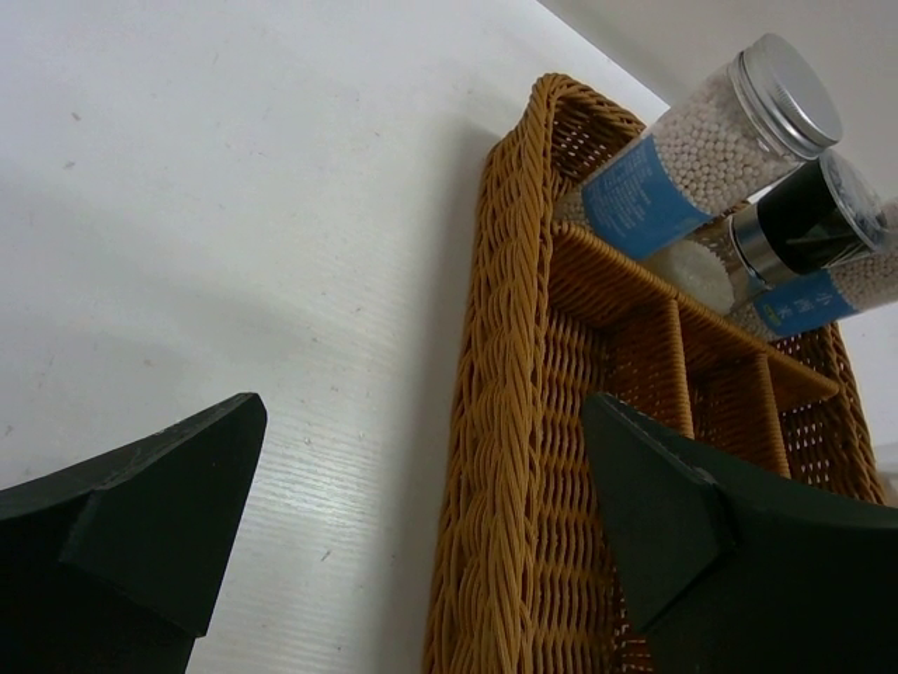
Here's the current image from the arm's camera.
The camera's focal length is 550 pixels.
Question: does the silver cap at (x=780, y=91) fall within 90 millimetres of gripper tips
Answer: No

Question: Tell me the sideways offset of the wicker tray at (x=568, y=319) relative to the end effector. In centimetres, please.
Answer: My estimate is 8.2 centimetres to the right.

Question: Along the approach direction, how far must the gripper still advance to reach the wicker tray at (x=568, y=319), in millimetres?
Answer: Approx. 136 millimetres.

